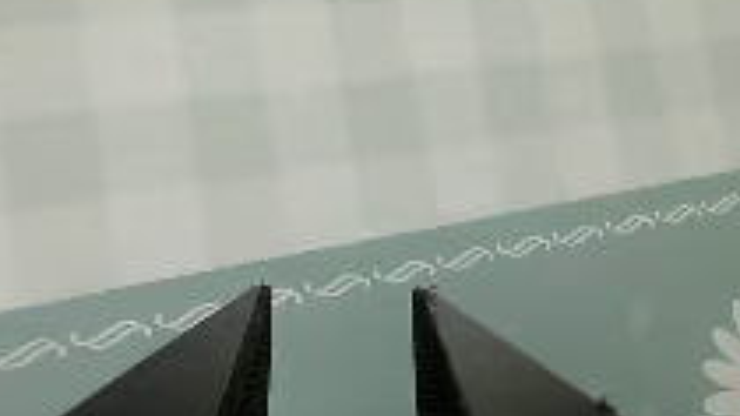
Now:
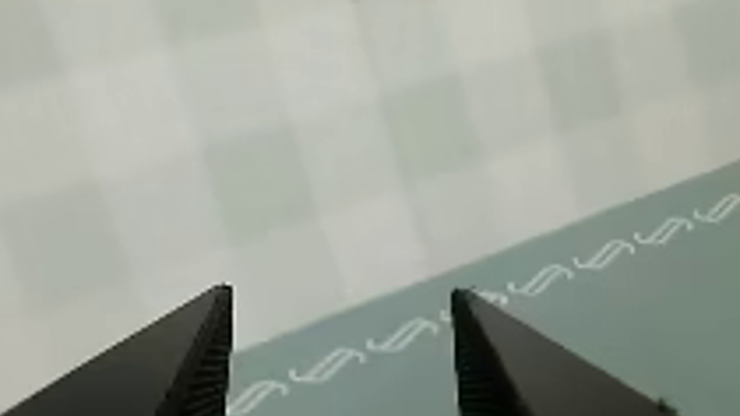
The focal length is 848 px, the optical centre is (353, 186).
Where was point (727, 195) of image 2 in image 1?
[635, 214]
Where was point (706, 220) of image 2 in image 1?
[616, 231]
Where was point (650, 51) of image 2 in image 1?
[578, 79]
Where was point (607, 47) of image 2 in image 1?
[542, 70]
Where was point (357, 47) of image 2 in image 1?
[329, 32]
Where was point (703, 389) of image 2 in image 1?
[601, 381]
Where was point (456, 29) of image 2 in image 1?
[414, 33]
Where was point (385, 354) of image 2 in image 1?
[323, 300]
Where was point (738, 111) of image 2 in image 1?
[649, 143]
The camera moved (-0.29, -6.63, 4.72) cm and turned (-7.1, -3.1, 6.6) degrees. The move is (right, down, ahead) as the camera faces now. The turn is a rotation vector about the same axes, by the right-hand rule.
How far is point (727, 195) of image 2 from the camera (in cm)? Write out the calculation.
Match in image 1: (635, 214)
Lens distortion: small
Without the rotation = (635, 214) rotated by (7.1, 3.1, -6.6) degrees = (684, 72)
Disparity in y = 72 - 195 = -123 px
Pixels from centre = 72 - 186 = -114 px
Depth = (focal length * move down - pixels from centre * move ahead) / disparity = (848 * (-6.63) - (-114) * 4.72) / (-123) = (-5622.24 - (-538.08)) / (-123) = -5084.16 / (-123) = 41.3 cm
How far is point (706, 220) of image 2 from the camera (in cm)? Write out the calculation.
Match in image 1: (616, 231)
Lens distortion: small
Without the rotation = (616, 231) rotated by (7.1, 3.1, -6.6) degrees = (666, 92)
Disparity in y = 92 - 220 = -128 px
Pixels from centre = 92 - 186 = -94 px
Depth = (focal length * move down - pixels from centre * move ahead) / disparity = (848 * (-6.63) - (-94) * 4.72) / (-128) = (-5622.24 - (-443.68)) / (-128) = -5178.56 / (-128) = 40.5 cm
